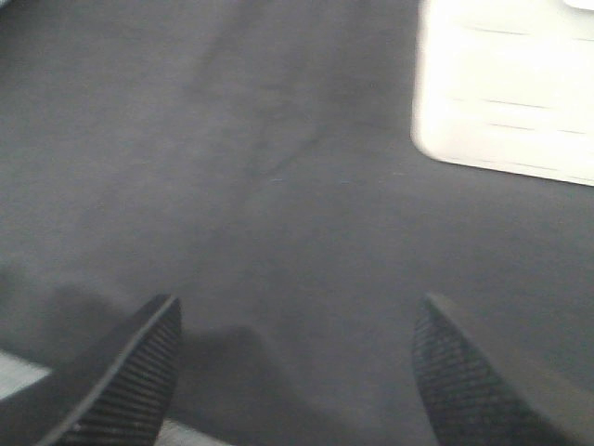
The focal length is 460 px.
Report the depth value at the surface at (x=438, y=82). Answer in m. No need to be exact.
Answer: 0.35 m.
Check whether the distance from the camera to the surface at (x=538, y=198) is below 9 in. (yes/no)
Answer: No.
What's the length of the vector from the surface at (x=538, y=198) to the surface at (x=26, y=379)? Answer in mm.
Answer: 411 mm.
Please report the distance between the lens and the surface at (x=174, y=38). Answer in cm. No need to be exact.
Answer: 53 cm.
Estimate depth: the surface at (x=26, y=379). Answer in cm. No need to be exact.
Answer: 33 cm.
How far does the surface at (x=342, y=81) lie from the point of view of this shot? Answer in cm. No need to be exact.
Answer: 48 cm.
